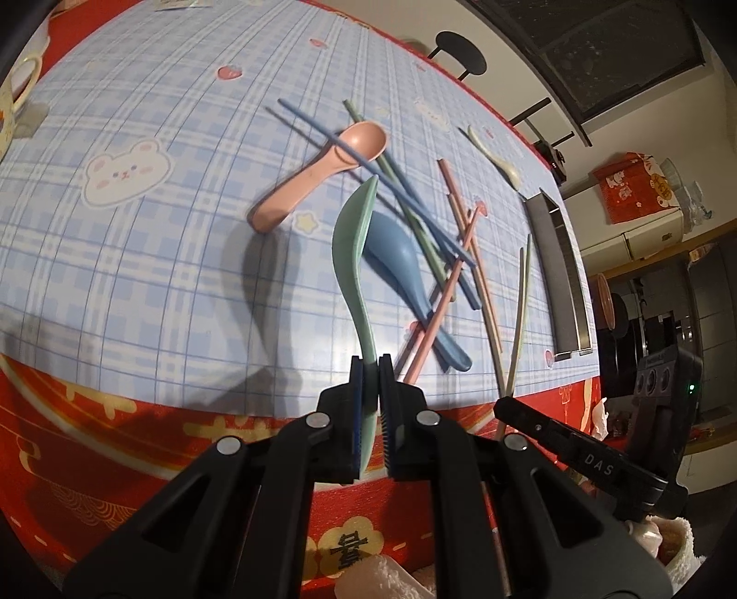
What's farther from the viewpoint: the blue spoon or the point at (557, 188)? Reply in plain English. Depth comparison of the blue spoon and the point at (557, 188): the farther is the point at (557, 188).
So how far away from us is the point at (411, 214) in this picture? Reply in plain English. The point at (411, 214) lies at roughly 23.9 centimeters from the camera.
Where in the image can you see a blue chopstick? (368, 166)
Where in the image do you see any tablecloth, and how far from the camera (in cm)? (137, 257), 11.8 centimeters
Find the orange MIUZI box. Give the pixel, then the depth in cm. I can't spot any orange MIUZI box.
